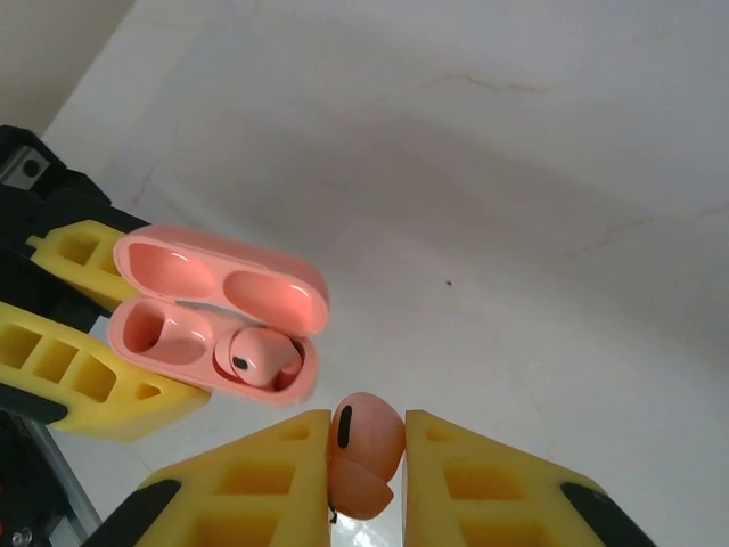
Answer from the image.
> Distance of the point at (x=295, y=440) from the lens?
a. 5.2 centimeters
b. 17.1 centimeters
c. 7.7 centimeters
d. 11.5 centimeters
c
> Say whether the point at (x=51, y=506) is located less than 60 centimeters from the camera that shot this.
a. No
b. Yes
b
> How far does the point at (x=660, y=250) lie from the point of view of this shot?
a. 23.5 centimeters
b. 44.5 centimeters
a
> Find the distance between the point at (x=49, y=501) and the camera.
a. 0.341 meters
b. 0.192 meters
a
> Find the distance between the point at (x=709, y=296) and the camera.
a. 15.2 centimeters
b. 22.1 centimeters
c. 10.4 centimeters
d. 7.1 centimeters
b
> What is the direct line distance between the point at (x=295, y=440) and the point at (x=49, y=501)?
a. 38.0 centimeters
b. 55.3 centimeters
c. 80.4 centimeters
a
